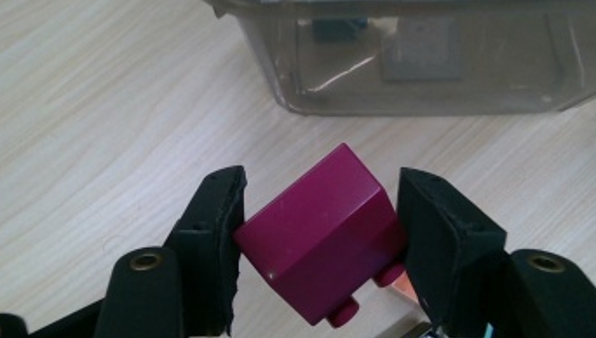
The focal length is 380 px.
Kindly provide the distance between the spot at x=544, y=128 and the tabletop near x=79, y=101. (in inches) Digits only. 11.9
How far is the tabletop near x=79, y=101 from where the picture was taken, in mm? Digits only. 257
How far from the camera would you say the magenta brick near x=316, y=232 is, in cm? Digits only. 8.7
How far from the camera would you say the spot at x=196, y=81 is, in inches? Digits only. 10.1
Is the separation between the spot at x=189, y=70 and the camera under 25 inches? Yes.
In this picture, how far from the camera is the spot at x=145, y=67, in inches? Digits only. 10.3
